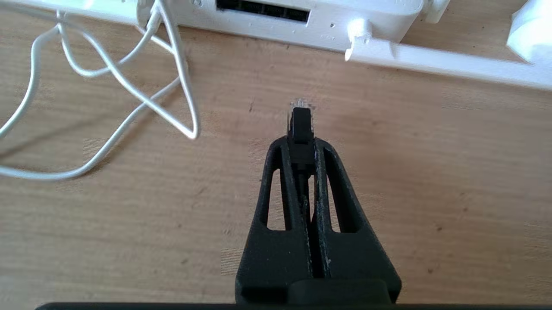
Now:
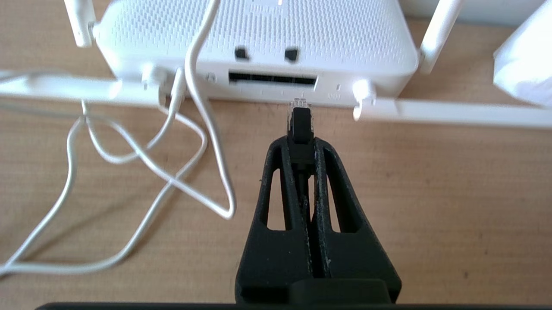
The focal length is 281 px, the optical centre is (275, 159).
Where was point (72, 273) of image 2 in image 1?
[33, 180]
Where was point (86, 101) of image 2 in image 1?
[62, 11]
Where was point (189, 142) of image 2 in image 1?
[167, 68]
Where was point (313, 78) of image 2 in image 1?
[305, 11]
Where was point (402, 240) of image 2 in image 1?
[379, 187]
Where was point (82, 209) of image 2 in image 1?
[50, 121]
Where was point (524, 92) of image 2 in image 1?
[539, 56]
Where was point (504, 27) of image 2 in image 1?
out of view
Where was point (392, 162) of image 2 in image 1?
[381, 111]
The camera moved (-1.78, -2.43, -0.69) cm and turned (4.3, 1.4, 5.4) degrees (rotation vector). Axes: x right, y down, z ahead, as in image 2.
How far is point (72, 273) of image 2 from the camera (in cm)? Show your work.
Match in image 1: (33, 180)
Lens distortion: small
Without the rotation = (33, 180) rotated by (-4.3, -1.4, -5.4) degrees = (22, 226)
Parallax in x = 22 - 72 = -50 px
Pixels from centre = 22 - 275 = -253 px
Depth = (focal length * move right - pixels from centre * move ahead) / parallax = (281 * (-1.78) - (-253) * (-0.69)) / (-50) = (-500.18 - 174.57) / (-50) = -674.75 / (-50) = 13.5 cm
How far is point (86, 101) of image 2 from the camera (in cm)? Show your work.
Match in image 1: (62, 11)
Lens distortion: small
Without the rotation = (62, 11) rotated by (-4.3, -1.4, -5.4) degrees = (46, 55)
Parallax in y = 55 - 101 = -46 px
Pixels from centre = 55 - 159 = -104 px
Depth = (focal length * move down - pixels from centre * move ahead) / parallax = (281 * (-2.43) - (-104) * (-0.69)) / (-46) = (-682.83 - 71.76) / (-46) = -754.59 / (-46) = 16.4 cm
